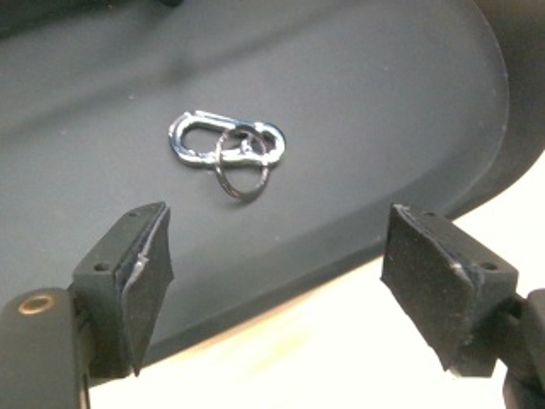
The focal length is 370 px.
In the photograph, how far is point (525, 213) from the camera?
0.184 meters

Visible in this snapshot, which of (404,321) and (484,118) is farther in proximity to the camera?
(484,118)

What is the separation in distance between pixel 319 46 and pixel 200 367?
15.4 cm

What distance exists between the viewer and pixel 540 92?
17.8 cm

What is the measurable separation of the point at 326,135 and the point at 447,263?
0.345 ft

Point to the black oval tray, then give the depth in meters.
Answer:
[9, 171], 0.145 meters

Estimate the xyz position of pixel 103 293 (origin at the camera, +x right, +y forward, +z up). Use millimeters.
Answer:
(-32, 66, -17)

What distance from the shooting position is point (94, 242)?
0.478 feet

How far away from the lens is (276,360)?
15.2 cm

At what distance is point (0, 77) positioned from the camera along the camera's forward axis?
15.0 cm

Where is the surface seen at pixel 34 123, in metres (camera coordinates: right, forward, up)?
(-0.102, 0.150, 0.035)

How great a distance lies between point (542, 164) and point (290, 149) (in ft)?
0.410

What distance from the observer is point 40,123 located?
0.150m

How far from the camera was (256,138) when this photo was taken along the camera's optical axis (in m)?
0.165

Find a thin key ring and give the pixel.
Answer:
[244, 166]

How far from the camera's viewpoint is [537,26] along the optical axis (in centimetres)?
18.1

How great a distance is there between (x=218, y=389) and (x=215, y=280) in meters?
0.043

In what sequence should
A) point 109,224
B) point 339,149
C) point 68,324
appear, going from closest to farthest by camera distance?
point 68,324 → point 109,224 → point 339,149

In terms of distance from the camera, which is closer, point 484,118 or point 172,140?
point 172,140
